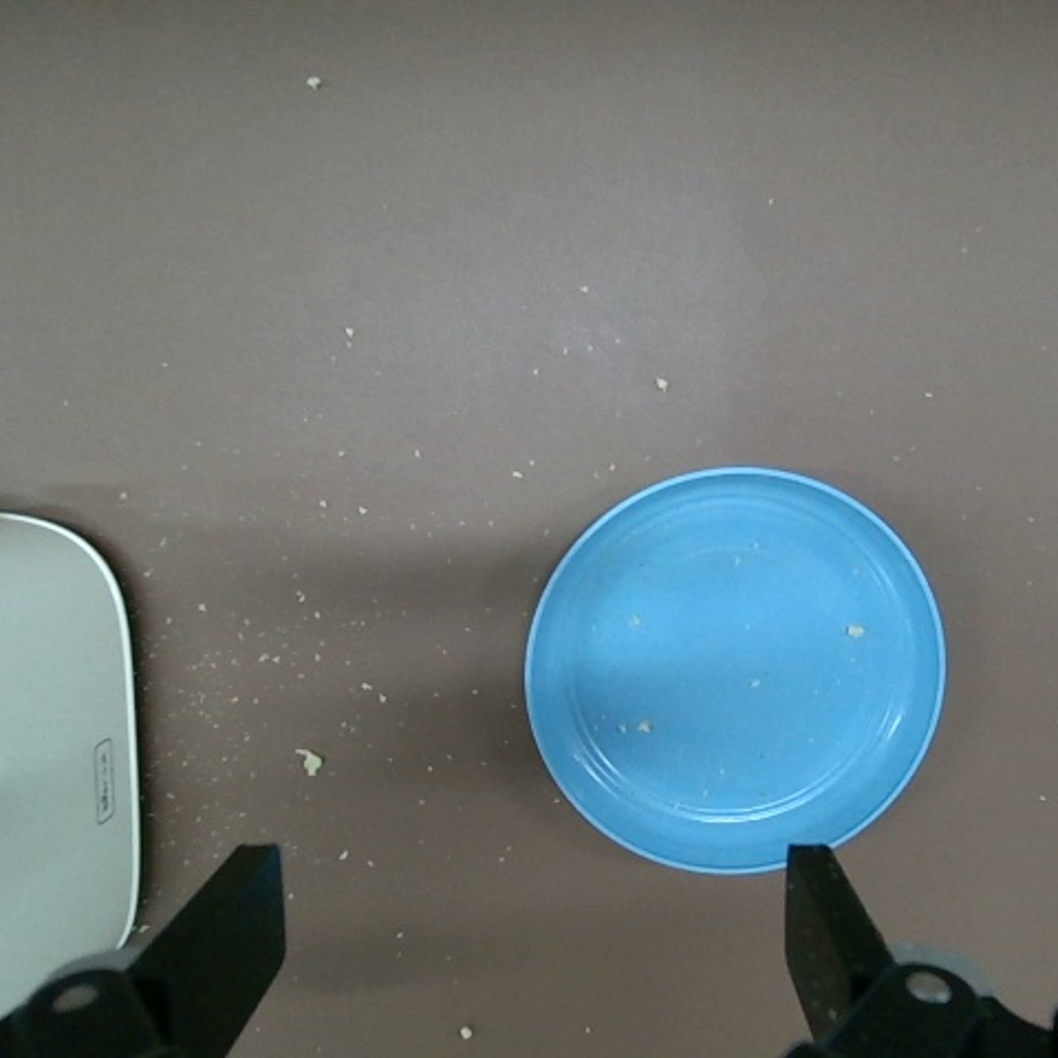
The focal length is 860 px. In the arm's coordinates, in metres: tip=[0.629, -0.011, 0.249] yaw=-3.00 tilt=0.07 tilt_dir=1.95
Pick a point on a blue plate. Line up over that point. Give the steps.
Blue plate: at (739, 655)
Spot straight below the gripper: (561, 594)
Offset right in the image ≈ 0.087 m
Offset up in the image ≈ -0.037 m
Image right, in the arm's axes = (cos(yaw), sin(yaw)) = (cos(-3.00), sin(-3.00)) = (-0.990, -0.141)
Image up, in the arm's axes = (-sin(yaw), cos(yaw)) = (0.141, -0.990)
Move = offset right * image right + offset up * image up = 0.087 * (-0.990, -0.141) + (-0.037) * (0.141, -0.990) = (-0.091, 0.024) m
Target = tip + move = (0.629, -0.011) + (-0.091, 0.024) = (0.538, 0.013) m
Length of the move = sqrt((-0.091)^2 + 0.024^2) = 0.094 m
Lined up already (within 0.02 m)? 0.094 >= 0.02, so no
